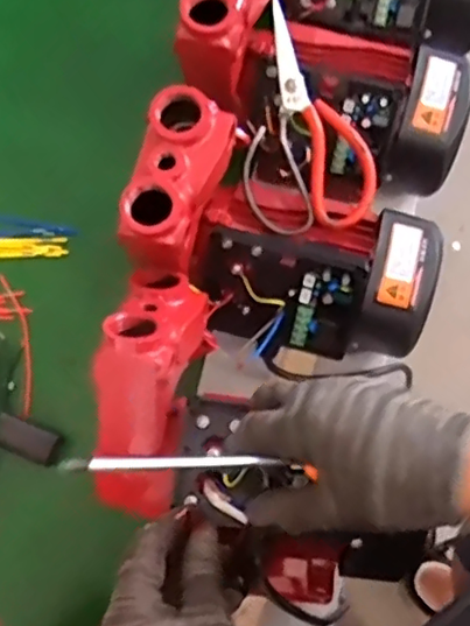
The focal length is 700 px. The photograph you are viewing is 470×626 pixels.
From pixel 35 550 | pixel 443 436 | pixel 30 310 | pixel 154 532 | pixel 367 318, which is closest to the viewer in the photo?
pixel 443 436

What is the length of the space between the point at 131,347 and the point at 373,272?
212mm

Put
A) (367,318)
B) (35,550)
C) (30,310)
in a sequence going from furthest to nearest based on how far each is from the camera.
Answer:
1. (30,310)
2. (35,550)
3. (367,318)

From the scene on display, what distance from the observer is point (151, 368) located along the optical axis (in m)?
0.445

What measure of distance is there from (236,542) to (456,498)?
0.532 ft

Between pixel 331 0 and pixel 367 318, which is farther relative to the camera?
pixel 331 0

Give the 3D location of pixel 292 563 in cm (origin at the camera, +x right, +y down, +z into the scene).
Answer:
(4.3, 18.8, 51.6)

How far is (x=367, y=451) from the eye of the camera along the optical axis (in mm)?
367

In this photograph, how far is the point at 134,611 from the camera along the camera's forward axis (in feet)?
1.249

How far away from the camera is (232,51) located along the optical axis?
1.708ft

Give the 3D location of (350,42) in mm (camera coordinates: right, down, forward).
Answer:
(100, -233, 608)

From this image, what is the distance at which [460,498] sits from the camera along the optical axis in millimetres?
354

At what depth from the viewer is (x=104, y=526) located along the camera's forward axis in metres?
0.620

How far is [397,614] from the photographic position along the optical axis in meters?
1.227

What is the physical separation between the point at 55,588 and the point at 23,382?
0.186 meters

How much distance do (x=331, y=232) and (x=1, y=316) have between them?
31.7cm

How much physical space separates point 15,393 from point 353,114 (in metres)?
0.391

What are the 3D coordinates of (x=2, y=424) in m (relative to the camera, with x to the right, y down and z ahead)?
(-0.204, 0.099, 0.622)

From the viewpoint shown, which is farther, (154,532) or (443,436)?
(154,532)

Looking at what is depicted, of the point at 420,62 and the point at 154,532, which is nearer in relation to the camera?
the point at 154,532

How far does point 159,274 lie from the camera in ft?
1.694

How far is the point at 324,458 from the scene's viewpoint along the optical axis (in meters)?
0.377

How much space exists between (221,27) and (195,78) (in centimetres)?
5.5
